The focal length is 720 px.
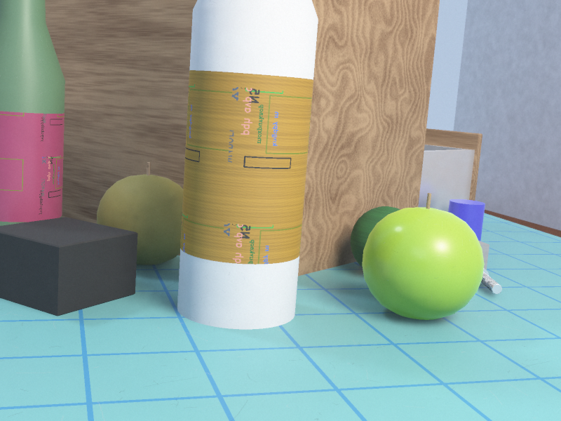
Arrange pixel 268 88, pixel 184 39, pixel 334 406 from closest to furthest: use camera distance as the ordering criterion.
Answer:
1. pixel 334 406
2. pixel 268 88
3. pixel 184 39

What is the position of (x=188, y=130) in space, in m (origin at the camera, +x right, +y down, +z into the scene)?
(-0.055, -0.048, 0.435)

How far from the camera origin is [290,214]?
43.4 centimetres

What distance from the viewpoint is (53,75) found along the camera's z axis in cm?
49.8

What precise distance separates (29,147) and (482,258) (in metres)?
0.31

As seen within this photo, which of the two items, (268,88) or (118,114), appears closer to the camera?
(268,88)

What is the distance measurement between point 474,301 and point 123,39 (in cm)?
36.7

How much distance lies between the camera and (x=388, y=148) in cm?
64.7

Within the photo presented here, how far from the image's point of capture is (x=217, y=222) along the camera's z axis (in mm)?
423

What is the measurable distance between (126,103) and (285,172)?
0.855 feet

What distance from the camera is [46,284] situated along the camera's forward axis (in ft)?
1.42

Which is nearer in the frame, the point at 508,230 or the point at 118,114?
the point at 118,114

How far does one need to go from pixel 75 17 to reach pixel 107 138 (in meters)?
0.12

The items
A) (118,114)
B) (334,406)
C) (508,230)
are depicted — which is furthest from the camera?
(508,230)

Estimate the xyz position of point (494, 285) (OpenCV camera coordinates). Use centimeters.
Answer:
(16.2, 5.7, 54.7)

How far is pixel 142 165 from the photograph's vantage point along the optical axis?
628 millimetres

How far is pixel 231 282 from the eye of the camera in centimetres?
42.6

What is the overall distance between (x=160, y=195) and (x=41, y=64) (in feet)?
0.41

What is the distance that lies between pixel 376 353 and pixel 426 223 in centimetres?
9.3

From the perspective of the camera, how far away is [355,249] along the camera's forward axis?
1.886ft

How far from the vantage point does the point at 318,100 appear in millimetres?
553

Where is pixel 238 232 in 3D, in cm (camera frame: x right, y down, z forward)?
(-2.4, 1.3, 42.2)
